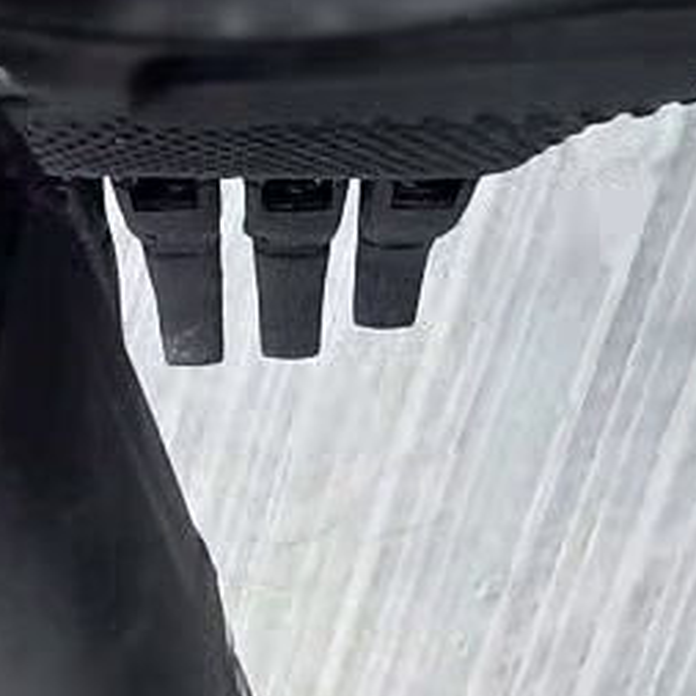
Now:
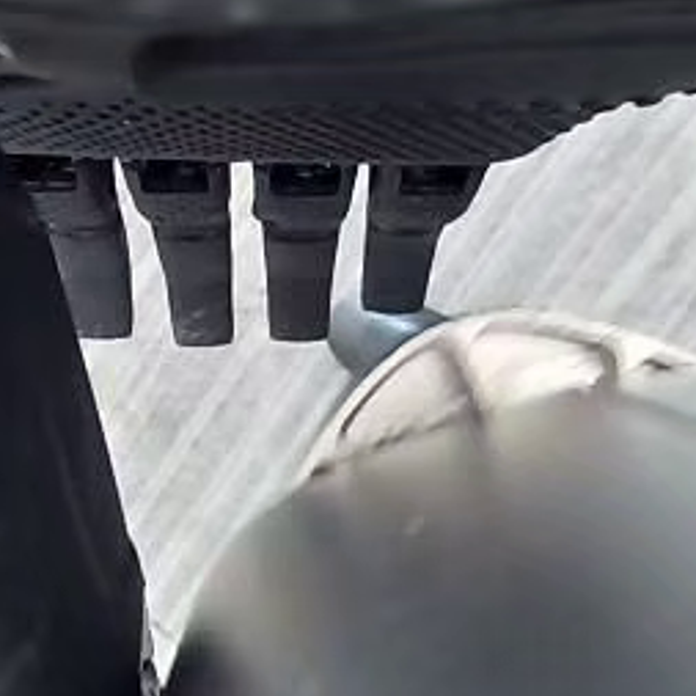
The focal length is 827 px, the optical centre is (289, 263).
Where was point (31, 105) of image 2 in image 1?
on the gripper
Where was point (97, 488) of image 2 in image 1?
on the gripper
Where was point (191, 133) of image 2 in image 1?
on the gripper
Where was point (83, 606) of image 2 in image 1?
on the gripper
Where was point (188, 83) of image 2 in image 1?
on the gripper
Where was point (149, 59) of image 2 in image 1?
on the gripper
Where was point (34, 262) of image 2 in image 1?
on the gripper
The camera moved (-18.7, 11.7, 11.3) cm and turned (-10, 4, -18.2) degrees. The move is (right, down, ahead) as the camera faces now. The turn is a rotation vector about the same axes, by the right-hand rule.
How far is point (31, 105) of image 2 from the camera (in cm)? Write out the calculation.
Match in image 1: it moves with the camera, so can't triangulate
Depth ~ 7.6 cm
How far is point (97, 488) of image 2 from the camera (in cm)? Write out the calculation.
Match in image 1: it moves with the camera, so can't triangulate
Depth ~ 7.3 cm
